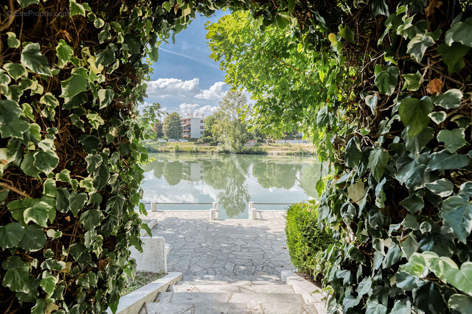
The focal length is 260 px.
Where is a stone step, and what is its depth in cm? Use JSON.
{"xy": [234, 289], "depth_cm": 414.1}
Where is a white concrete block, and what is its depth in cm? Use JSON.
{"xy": [151, 255], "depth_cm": 441.5}
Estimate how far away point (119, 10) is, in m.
2.669
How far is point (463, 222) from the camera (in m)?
2.247
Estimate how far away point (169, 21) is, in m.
2.760
